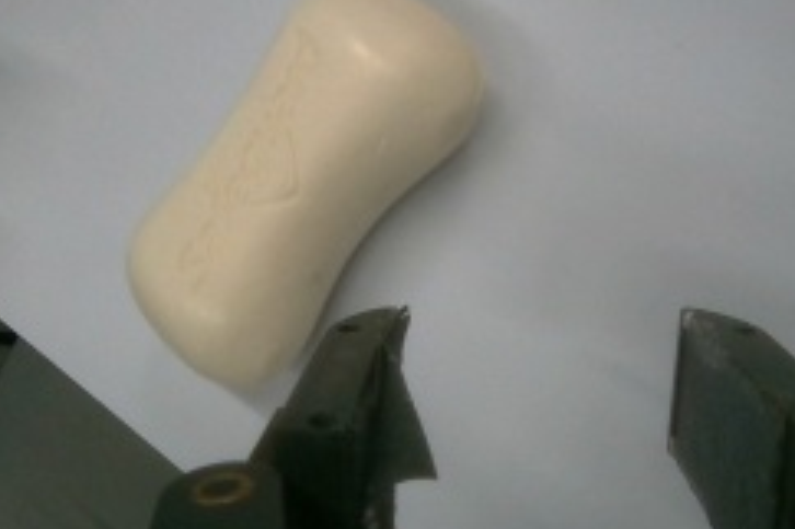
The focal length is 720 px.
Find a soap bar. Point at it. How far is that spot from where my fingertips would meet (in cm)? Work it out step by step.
Where the fingertips would meet: at (528, 356), depth: about 11.2 cm
Soap bar: at (307, 169), depth: about 15.0 cm
Forward = object depth - fingertip depth = 15.0 - 11.2 = 3.8 cm
Right of the fingertips: about -4.3 cm
Down from the fingertips: about -3.7 cm
Total distance = sqrt(forward^2 + right^2 + down^2) = sqrt(3.8^2 + (-4.3)^2 + (-3.7)^2) = 6.8 cm
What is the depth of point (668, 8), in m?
0.15
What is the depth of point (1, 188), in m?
0.21
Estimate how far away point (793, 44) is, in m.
0.14
